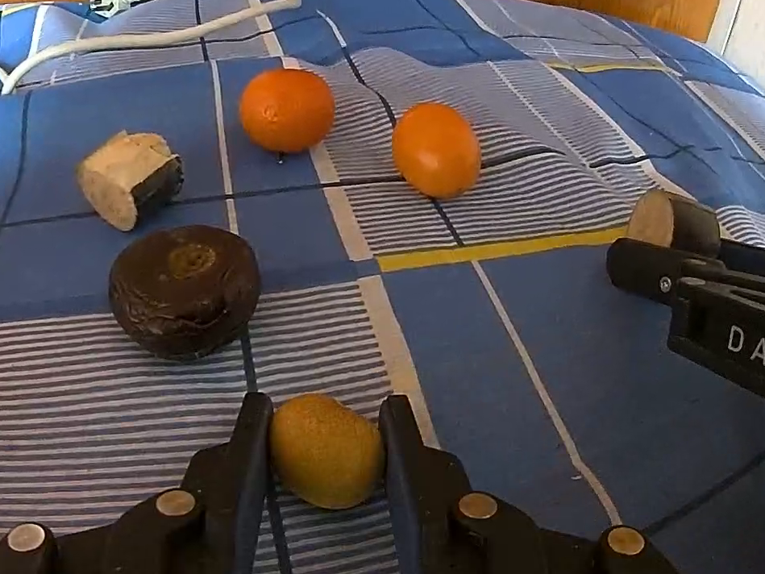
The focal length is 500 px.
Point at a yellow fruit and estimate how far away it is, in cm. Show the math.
Position in the image: (329, 455)
Opposite edges: (272, 420), (375, 484)
Apparent size = √((375 − 272)² + (484 − 420)²) = 121 px
Real size ≈ 2.7 cm
Depth = focal length × real size / apparent size = 500 × 2.7 / 121 = 11.2 cm
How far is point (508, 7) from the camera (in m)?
0.362
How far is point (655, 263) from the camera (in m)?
0.135
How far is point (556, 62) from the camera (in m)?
0.296
